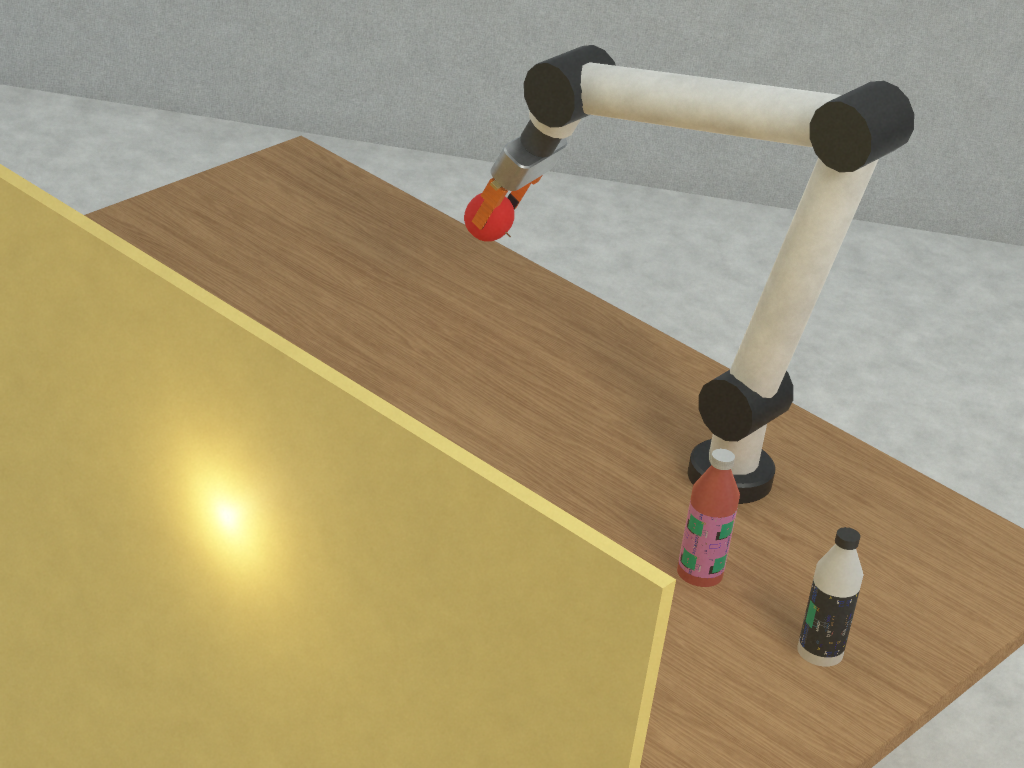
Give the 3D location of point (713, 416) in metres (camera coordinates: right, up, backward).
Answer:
(0.280, -0.045, -3.116)

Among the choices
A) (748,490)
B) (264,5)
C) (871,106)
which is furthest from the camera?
(264,5)

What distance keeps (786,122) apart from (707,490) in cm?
48.5

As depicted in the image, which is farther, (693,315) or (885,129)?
(693,315)

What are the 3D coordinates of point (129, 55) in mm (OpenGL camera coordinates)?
(-902, 775, -5297)

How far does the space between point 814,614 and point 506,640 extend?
710mm

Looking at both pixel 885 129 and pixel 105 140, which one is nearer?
pixel 885 129

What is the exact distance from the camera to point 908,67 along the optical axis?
507.7 centimetres

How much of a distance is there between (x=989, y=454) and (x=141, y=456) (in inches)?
93.24

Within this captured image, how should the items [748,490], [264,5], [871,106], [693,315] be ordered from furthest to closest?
[264,5], [693,315], [748,490], [871,106]

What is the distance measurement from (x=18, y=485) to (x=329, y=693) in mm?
553

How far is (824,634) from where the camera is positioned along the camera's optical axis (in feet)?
9.356

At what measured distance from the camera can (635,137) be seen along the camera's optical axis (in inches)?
206.73

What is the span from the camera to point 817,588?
2.830 metres

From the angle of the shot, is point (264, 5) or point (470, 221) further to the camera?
point (264, 5)

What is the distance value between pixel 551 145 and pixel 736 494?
23.45 inches

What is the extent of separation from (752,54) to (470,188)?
28.14 inches

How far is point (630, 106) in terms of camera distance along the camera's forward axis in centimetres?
303.1

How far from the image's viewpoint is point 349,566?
7.837 feet

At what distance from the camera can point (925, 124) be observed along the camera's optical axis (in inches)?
202.57

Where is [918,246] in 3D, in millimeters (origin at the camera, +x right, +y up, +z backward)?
(944, 319, -5217)

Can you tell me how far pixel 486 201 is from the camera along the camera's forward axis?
3.269m

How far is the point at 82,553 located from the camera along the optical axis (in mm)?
2747
